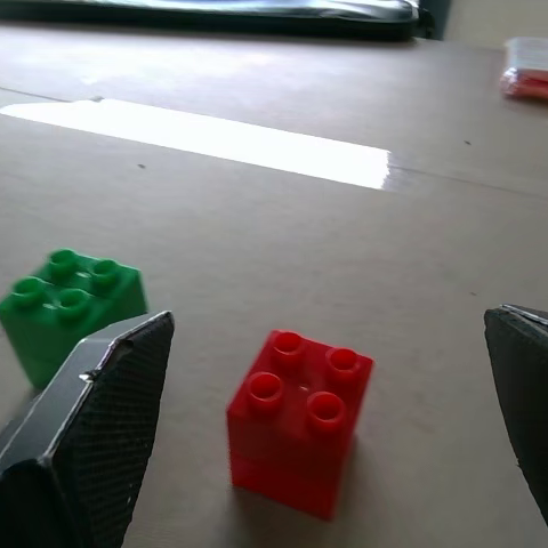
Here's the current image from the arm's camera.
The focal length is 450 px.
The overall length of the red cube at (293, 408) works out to 4 centimeters.
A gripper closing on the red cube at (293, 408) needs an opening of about 3 centimeters.
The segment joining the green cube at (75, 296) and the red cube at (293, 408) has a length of 7 centimeters.
